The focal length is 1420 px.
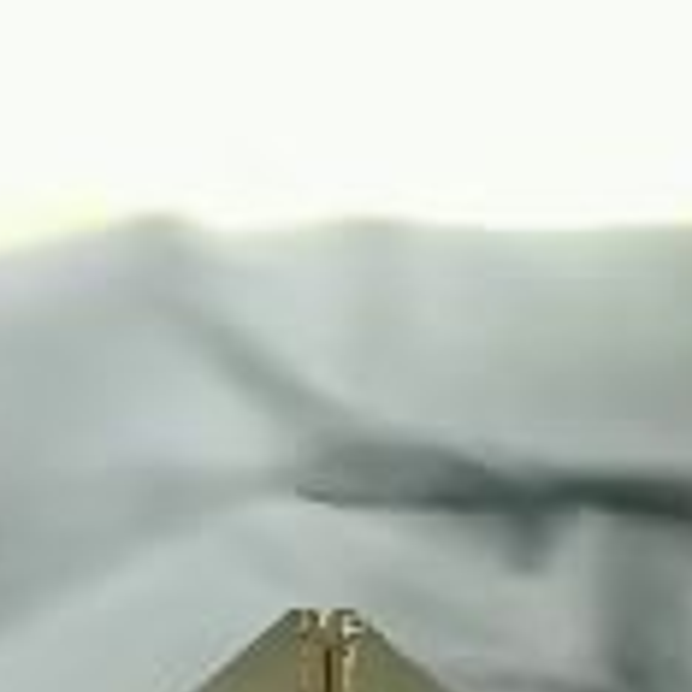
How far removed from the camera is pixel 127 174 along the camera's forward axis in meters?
0.240

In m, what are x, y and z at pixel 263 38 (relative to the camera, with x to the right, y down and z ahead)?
(-0.014, -0.053, 0.251)

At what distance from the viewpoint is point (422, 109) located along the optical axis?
0.279 meters

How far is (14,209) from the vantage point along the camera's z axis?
228 millimetres

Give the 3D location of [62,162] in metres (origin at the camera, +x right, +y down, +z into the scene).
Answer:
(-0.046, -0.029, 0.231)

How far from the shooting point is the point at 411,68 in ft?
0.903

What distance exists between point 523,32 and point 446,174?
1.30 inches

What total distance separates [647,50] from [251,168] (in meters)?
0.109

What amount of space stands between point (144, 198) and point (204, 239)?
1.5cm

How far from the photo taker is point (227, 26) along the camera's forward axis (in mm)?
245

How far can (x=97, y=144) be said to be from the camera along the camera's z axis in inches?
9.25

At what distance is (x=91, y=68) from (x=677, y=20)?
0.486ft

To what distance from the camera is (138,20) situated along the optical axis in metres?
0.234

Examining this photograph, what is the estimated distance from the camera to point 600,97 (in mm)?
311

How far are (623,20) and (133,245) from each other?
12.8cm

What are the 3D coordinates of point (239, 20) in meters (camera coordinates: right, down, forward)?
(-0.018, -0.055, 0.246)

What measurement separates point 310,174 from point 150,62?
0.041m

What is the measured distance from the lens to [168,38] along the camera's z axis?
23.9 cm
